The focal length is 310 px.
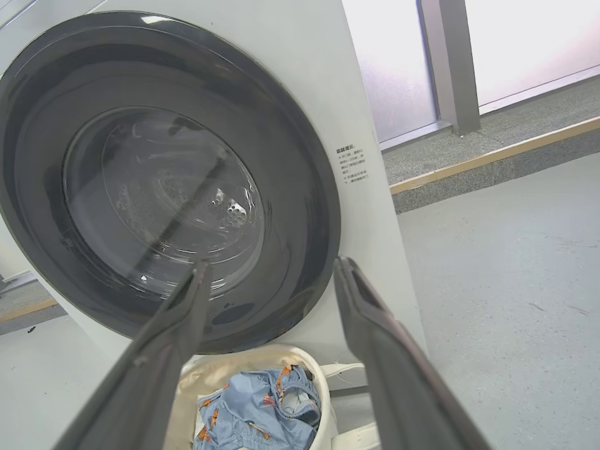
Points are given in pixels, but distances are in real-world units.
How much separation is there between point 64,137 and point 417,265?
0.822 metres

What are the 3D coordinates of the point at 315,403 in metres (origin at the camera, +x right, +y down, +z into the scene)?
(0.021, 0.244, 0.422)

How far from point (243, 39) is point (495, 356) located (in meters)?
0.660

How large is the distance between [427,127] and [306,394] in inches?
47.68

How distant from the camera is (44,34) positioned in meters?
0.290

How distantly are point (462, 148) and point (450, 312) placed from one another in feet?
2.193

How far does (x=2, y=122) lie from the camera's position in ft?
1.092

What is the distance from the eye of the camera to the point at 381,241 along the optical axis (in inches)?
16.88

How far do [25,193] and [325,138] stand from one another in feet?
1.369

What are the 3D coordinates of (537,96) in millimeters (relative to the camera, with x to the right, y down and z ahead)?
(894, -484, 1201)

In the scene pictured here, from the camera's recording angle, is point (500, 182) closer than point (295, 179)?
No

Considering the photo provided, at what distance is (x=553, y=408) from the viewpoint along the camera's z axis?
481 millimetres

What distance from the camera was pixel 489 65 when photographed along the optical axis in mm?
1188

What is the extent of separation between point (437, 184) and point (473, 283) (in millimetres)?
427

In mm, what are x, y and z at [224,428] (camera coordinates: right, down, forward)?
(-107, 287, 421)

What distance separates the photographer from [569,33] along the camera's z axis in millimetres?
1133

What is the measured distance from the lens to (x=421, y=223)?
102.5 cm

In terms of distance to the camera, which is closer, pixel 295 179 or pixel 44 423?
pixel 295 179

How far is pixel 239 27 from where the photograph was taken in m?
0.312

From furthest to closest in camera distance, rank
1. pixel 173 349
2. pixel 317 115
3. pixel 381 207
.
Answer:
pixel 381 207 > pixel 317 115 > pixel 173 349

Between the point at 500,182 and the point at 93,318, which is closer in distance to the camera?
the point at 93,318

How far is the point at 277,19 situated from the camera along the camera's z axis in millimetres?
308

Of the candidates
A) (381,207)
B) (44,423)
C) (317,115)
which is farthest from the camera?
(44,423)
